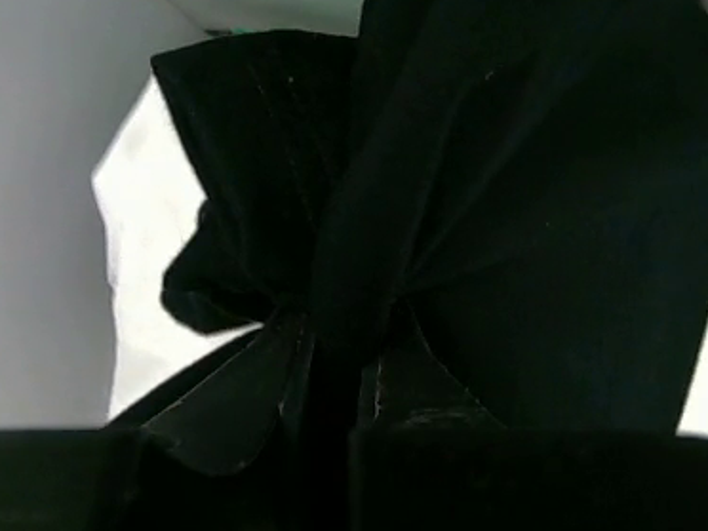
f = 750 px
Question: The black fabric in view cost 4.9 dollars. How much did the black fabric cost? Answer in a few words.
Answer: 4.9 dollars

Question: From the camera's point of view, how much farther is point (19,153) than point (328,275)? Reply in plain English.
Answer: Something like 23.6 centimetres.

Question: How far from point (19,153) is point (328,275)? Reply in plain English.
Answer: Best guess: 29.0 centimetres.

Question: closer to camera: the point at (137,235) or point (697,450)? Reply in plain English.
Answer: That would be point (697,450).

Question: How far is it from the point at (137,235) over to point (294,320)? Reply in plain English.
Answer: Best guess: 26.8 centimetres.

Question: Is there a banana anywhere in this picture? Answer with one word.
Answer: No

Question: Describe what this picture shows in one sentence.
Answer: A close-up view shows a bunched, creased black cloth above the dark gripper at the bottom, with white and grey surfaces behind it.

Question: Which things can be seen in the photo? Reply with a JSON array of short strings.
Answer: ["black cloth", "white surface", "grey surface", "dark gripper"]

